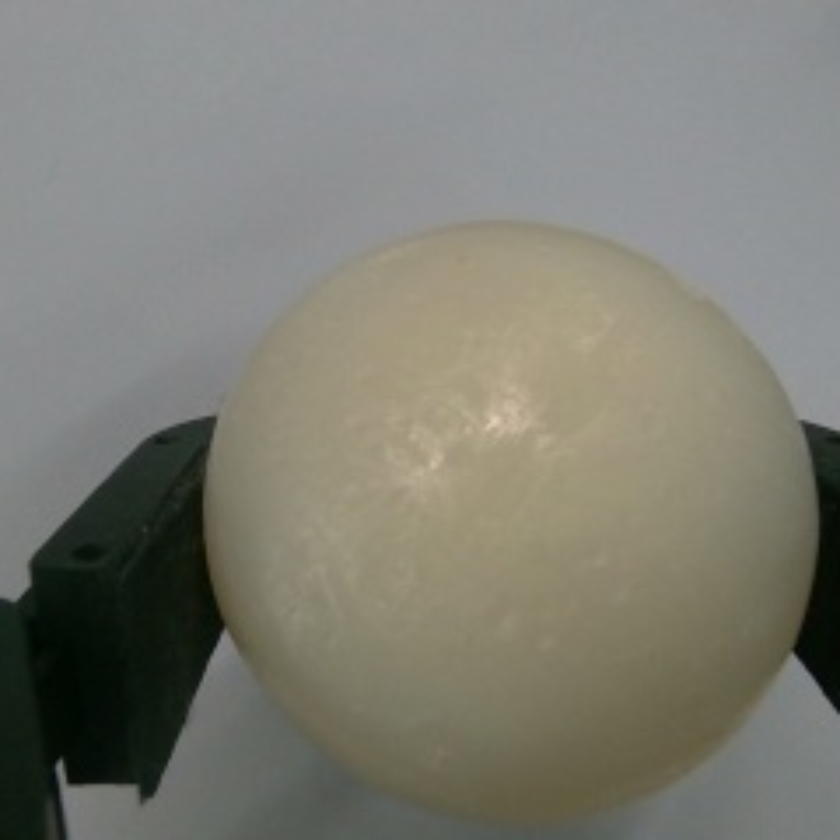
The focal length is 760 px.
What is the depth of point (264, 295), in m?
0.174
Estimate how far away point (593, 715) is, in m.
0.067
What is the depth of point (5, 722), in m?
0.055
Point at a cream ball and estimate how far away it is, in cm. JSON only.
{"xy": [509, 491], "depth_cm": 6.9}
